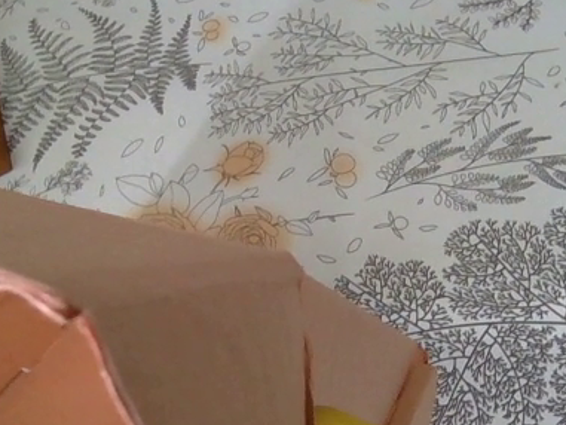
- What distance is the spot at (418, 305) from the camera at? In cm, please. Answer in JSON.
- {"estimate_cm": 21.5}
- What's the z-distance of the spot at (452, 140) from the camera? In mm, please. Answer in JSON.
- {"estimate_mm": 241}
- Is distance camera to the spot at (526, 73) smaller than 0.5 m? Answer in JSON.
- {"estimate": true}
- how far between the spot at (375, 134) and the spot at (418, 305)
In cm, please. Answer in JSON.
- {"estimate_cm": 7.7}
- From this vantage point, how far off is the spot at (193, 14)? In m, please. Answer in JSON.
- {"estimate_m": 0.304}
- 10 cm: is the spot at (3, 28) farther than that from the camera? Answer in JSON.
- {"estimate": true}
